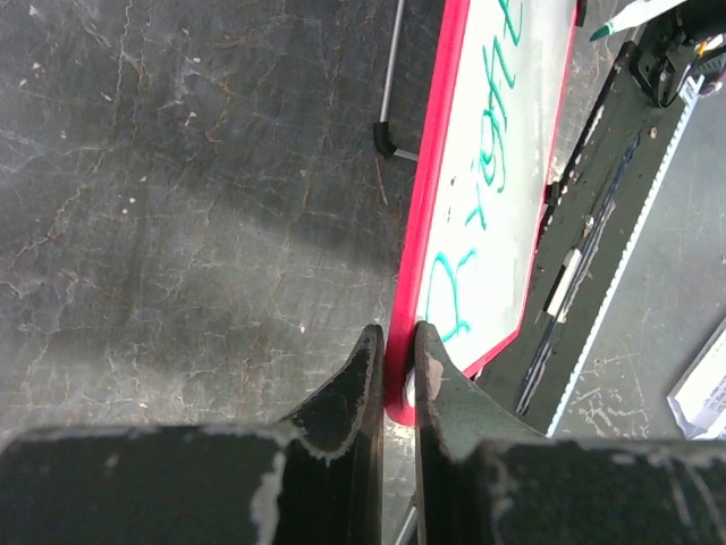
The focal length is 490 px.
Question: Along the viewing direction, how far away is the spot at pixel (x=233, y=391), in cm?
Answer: 33.0

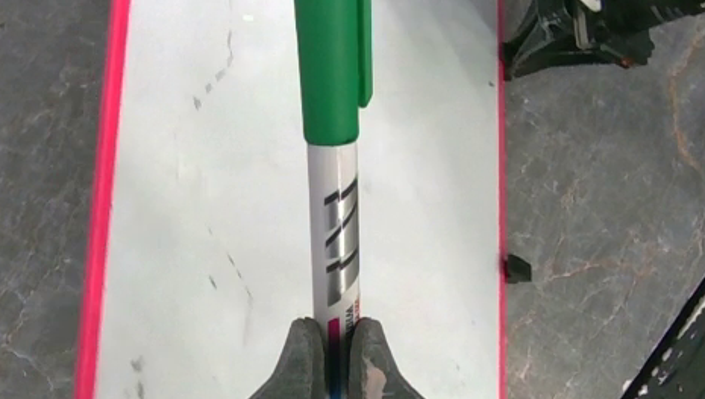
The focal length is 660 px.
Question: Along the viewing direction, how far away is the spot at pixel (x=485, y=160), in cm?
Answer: 45.9

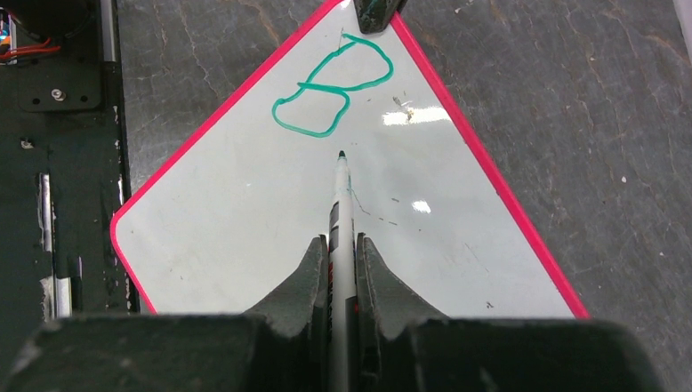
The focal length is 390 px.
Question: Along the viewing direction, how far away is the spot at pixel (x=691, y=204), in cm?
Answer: 47.2

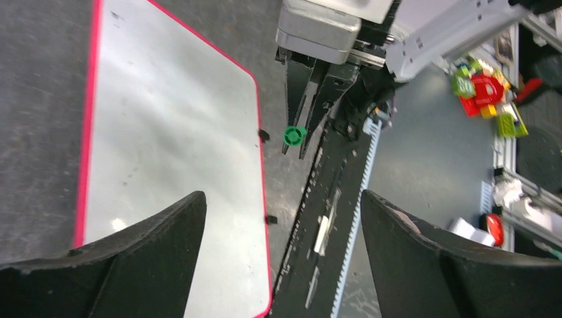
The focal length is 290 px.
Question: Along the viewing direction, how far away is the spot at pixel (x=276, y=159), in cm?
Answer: 55.9

